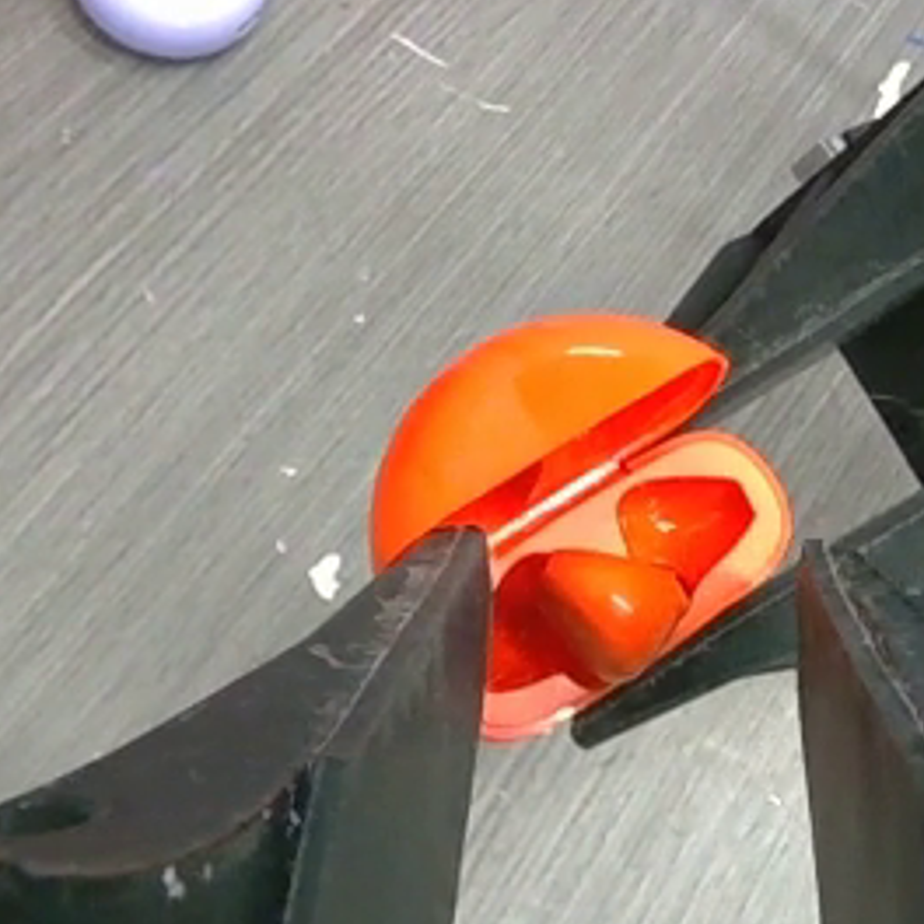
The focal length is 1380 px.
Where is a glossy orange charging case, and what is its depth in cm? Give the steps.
Location: (628, 523)
Edge pixels: (476, 346), (671, 649)
Apparent size = √((671 - 476)² + (649 - 346)²) = 360 px
True size ≈ 4.2 cm
Depth = focal length × true size / apparent size = 1380 × 4.2 / 360 = 16.1 cm
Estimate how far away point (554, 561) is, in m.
0.157
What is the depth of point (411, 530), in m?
0.146
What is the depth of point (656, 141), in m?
0.399
